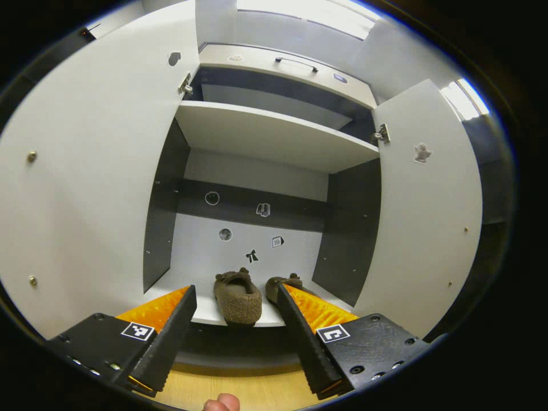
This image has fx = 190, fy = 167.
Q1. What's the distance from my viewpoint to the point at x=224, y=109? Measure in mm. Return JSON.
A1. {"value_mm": 287}

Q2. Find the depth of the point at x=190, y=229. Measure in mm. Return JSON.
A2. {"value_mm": 500}

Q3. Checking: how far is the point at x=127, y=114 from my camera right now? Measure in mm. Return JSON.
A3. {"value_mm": 126}

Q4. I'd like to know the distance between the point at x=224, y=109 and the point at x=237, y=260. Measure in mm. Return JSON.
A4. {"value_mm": 472}

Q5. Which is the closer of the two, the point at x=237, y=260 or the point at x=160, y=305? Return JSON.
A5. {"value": "point at x=160, y=305"}

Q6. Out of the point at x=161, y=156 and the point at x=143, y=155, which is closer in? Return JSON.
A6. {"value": "point at x=143, y=155"}

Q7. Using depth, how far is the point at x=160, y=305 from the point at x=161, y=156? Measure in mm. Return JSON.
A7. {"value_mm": 285}

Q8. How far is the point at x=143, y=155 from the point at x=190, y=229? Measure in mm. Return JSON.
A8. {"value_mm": 350}

